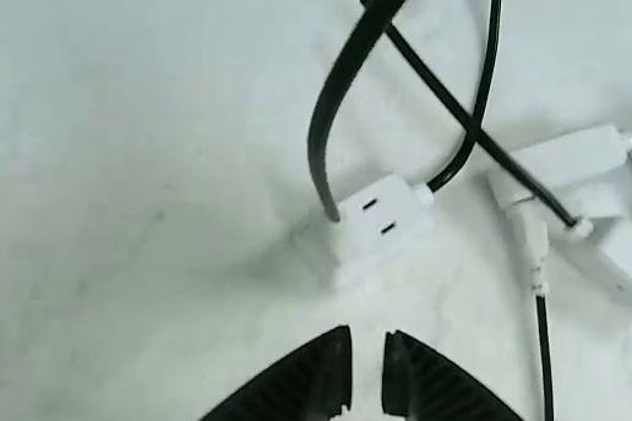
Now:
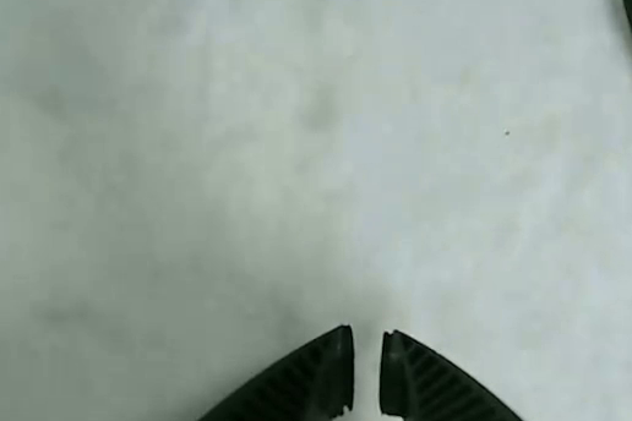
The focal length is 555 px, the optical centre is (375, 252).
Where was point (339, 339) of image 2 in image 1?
on the gripper
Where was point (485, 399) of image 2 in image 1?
on the gripper
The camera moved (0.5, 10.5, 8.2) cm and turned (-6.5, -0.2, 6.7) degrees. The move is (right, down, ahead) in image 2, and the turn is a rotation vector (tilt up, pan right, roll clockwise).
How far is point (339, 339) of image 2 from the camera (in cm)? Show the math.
Match in image 1: it moves with the camera, so can't triangulate
Depth by eye ≈ 11.9 cm
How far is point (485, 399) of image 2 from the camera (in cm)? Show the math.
Match in image 1: it moves with the camera, so can't triangulate
Depth by eye ≈ 10.1 cm
